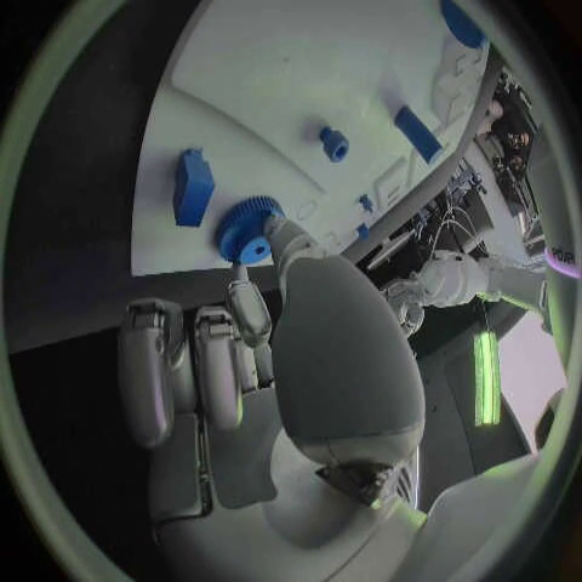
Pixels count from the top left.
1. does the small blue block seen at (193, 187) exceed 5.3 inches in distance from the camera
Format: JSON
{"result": false}
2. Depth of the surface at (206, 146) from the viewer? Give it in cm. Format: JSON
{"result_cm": 6.5}
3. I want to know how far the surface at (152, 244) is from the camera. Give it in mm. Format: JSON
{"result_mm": 91}
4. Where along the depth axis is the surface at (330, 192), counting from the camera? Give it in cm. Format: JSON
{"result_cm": 15.4}
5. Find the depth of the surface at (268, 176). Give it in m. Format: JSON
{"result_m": 0.103}
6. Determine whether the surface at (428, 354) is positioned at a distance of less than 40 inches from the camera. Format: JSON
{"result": false}
